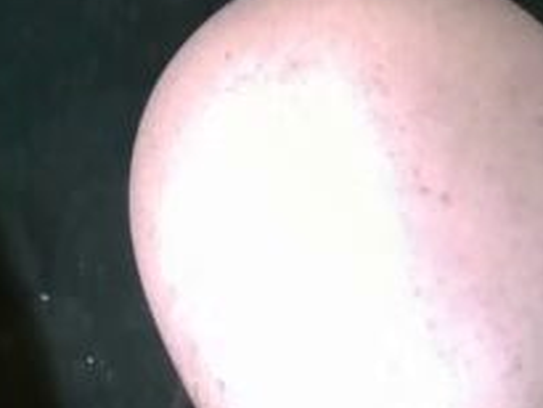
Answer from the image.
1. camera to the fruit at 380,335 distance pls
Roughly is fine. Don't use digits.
three inches
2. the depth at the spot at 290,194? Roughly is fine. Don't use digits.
three inches
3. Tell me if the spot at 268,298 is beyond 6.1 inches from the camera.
no
